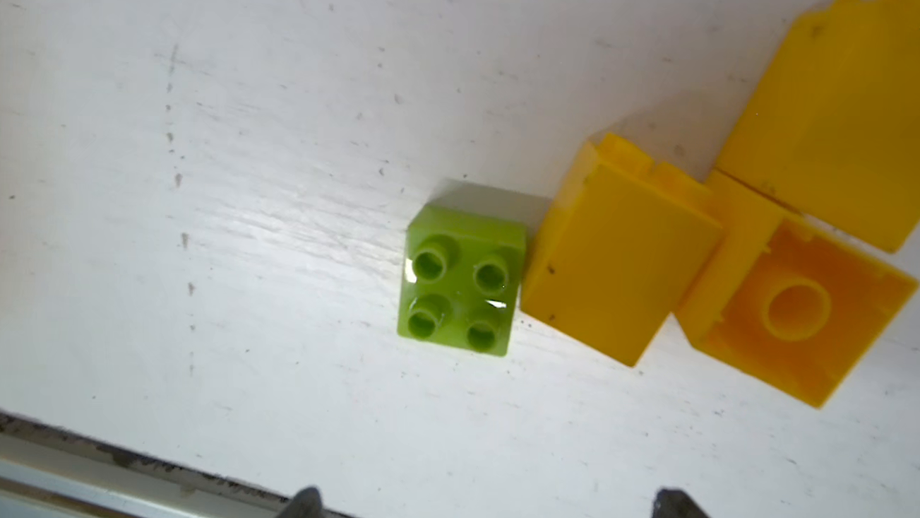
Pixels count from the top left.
**pick one, left or right: which side of the square yellow lego at x=882, y=91 is the small green brick at x=464, y=250 on in the picture?
A: right
B: left**
B: left

**To be placed on the square yellow lego at x=882, y=91, does the small green brick at x=464, y=250 have to go down or up in the frame?
A: up
B: down**
A: up

